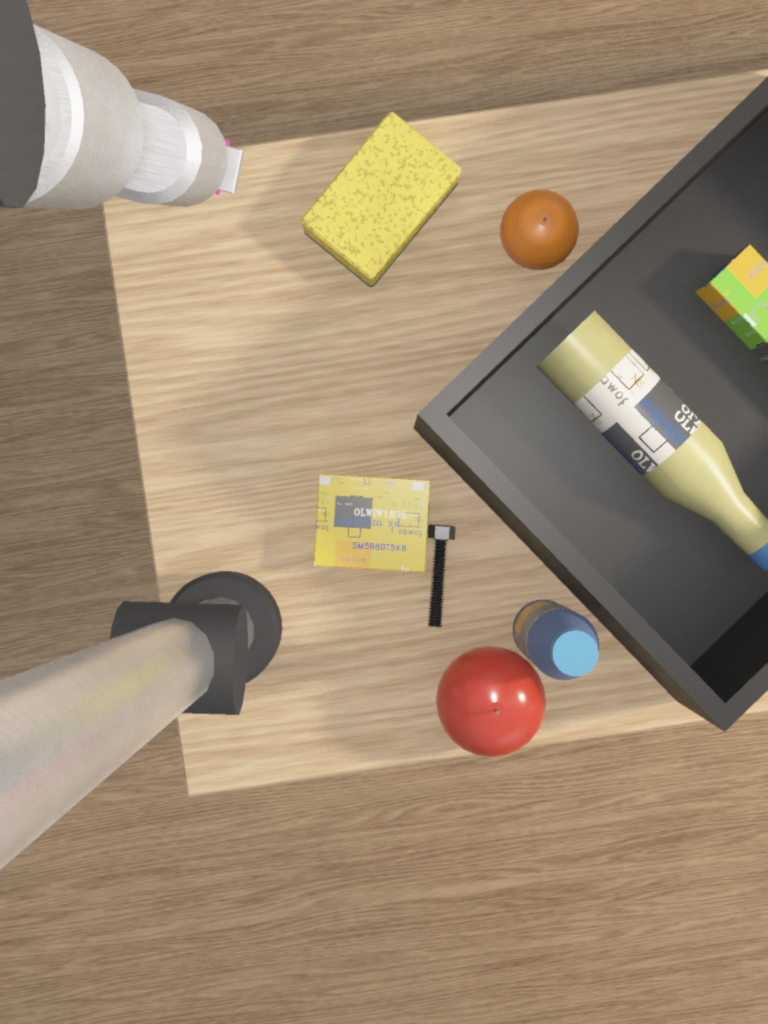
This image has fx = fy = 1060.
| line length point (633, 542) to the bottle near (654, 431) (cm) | 10.2 |
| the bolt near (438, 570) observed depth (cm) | 82.8 |
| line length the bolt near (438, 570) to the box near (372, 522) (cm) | 6.5 |
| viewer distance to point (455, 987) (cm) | 152.4 |
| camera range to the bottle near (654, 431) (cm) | 78.0 |
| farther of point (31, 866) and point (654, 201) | point (31, 866) |
